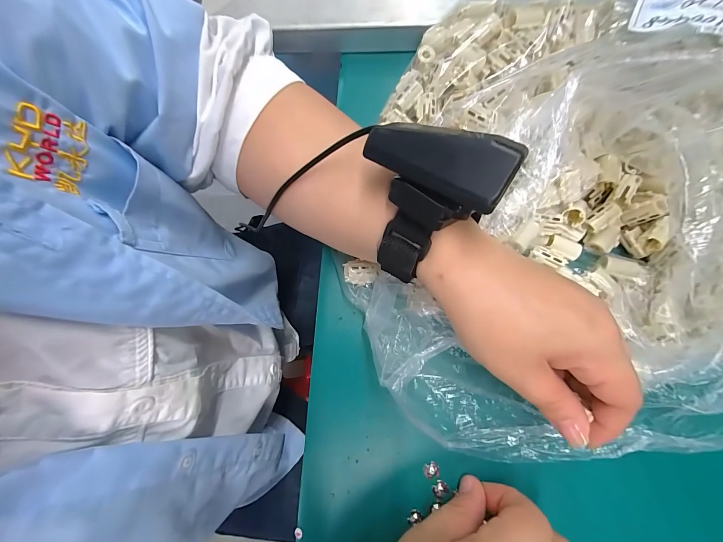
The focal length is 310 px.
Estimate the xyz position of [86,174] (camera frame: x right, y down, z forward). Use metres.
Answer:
(-0.146, -0.051, 0.164)

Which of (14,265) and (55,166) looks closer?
(14,265)

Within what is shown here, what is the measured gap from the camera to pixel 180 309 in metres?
0.179

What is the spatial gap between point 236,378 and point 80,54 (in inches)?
9.05

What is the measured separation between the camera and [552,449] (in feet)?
0.642

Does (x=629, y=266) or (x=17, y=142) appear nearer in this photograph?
(x=17, y=142)

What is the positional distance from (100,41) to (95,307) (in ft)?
0.428

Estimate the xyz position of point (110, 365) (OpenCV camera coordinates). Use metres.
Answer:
(-0.126, 0.047, 0.155)

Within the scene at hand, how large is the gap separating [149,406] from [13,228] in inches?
4.13

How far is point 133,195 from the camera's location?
0.178 m

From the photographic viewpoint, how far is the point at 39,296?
127 mm

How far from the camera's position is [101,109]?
0.162 metres

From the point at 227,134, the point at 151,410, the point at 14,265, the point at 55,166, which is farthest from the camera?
the point at 227,134

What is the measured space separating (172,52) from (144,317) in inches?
5.97

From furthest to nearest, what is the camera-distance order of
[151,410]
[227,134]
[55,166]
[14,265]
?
[227,134]
[151,410]
[55,166]
[14,265]

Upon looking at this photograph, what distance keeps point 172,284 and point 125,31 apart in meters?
0.135

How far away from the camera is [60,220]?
133mm

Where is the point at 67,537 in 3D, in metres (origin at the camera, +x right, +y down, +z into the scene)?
(-0.129, 0.117, 0.136)

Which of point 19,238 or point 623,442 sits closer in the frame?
point 19,238

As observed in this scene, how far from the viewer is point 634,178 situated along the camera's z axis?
216mm

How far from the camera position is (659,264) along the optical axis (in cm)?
21.0

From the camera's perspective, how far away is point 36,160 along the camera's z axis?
5.68 inches

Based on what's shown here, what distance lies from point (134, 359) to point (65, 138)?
0.115m
